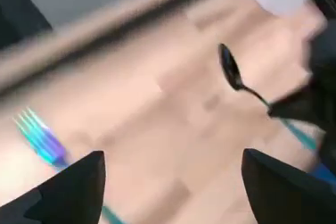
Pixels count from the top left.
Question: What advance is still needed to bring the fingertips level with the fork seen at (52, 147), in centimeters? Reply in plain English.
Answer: Along the gripper's pointing direction, the fork seen at (52, 147) lies ahead of the fingertips by 20.1 centimeters.

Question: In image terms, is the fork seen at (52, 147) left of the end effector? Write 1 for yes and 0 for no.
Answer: 1

